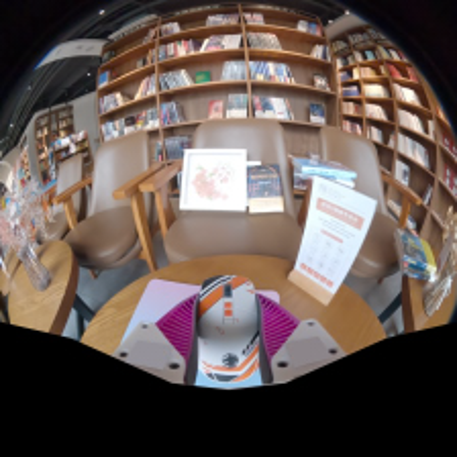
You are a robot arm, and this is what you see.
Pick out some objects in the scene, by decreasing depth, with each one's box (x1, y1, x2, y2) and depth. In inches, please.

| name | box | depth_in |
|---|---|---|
| dark blue book | [310, 104, 324, 124] | 51.3 |
| white framed picture | [180, 149, 247, 212] | 30.6 |
| dark blue book | [247, 163, 284, 212] | 29.3 |
| brown leather chair | [55, 131, 161, 271] | 25.2 |
| brown leather chair | [139, 118, 302, 263] | 24.9 |
| brown leather chair | [320, 126, 420, 280] | 18.4 |
| white sign with stand | [290, 177, 377, 304] | 8.7 |

